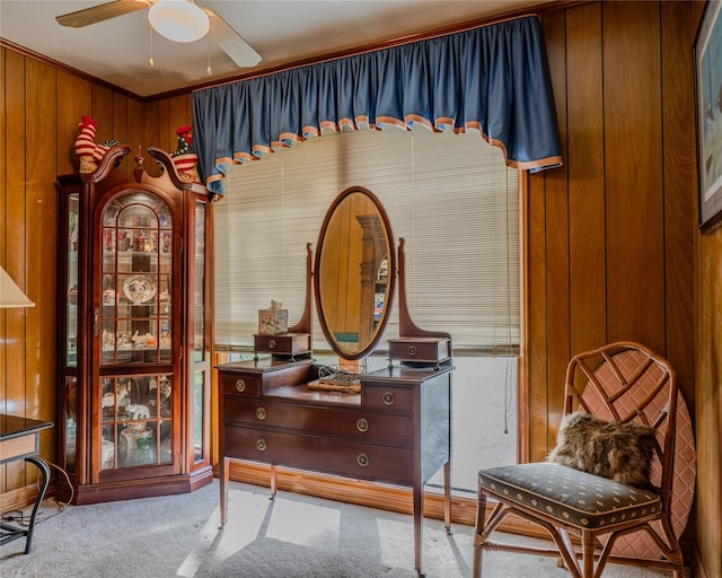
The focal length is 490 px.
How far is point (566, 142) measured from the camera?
7.99 feet

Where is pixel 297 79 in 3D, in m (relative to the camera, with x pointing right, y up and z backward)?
(-0.39, 1.27, -2.98)

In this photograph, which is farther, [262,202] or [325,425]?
[262,202]

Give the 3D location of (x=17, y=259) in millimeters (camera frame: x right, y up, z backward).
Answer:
(-2024, 176, -2885)

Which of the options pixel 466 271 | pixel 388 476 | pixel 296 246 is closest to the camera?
pixel 388 476

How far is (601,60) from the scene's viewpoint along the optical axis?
2.38 metres

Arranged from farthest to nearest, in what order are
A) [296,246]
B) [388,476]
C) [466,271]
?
[296,246]
[466,271]
[388,476]

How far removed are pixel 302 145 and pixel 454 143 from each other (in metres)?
0.99

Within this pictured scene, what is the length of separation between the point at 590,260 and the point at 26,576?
294 cm

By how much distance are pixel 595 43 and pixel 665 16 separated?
11.7 inches

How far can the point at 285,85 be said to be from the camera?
9.87 ft

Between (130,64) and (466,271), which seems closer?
(466,271)

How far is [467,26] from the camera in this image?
2570 millimetres

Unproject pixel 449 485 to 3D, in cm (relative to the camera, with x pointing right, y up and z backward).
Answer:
(46, -102, -253)

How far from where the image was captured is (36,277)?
2.98 m

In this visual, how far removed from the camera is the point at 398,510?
9.09 feet

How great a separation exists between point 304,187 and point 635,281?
194cm

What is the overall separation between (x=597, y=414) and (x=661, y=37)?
178 centimetres

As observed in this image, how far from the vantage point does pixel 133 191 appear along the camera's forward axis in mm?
3066

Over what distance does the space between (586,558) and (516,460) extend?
103 centimetres

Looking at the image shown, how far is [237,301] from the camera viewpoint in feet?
10.9

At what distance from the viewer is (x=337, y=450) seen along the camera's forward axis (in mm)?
2316
